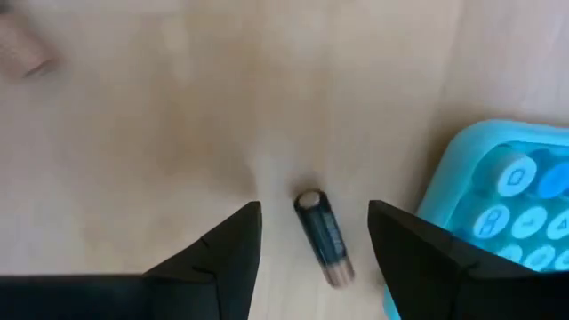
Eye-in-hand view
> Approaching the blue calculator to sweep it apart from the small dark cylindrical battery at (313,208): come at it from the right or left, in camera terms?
left
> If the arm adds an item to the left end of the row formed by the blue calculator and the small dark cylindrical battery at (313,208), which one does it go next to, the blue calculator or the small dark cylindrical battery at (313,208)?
the small dark cylindrical battery
